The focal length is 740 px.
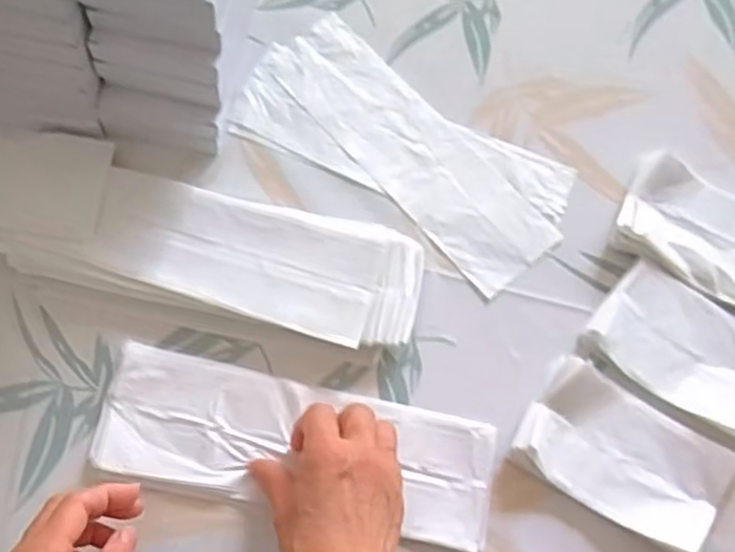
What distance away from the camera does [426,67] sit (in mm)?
590

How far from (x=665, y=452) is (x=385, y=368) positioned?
0.185 meters

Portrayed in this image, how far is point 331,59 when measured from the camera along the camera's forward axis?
0.582 m

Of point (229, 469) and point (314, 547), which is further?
point (229, 469)

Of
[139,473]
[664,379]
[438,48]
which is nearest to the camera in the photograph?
[139,473]

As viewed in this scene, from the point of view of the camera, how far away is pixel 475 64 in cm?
59.2

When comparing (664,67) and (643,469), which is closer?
(643,469)

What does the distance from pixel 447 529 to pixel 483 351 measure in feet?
0.397

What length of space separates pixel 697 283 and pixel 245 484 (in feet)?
1.096

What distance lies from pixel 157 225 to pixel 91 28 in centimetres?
12.7

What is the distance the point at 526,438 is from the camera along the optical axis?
476mm

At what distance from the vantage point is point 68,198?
1.634 feet

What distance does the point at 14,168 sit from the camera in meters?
0.512

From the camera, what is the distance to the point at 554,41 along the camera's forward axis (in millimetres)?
603

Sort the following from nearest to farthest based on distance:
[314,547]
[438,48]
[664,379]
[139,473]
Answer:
1. [314,547]
2. [139,473]
3. [664,379]
4. [438,48]

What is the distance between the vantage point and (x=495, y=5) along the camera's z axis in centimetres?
61.4

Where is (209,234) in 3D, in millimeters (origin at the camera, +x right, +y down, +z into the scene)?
(-108, -27, 501)

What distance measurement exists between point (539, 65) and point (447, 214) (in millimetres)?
145

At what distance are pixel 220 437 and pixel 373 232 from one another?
17.3 centimetres

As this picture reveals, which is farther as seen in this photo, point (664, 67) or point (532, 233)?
point (664, 67)

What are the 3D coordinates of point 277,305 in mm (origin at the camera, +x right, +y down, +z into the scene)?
(-60, 20, 487)

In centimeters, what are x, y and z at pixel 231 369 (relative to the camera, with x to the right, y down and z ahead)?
(-9.1, 6.3, 48.6)

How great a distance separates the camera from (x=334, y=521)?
0.382 meters
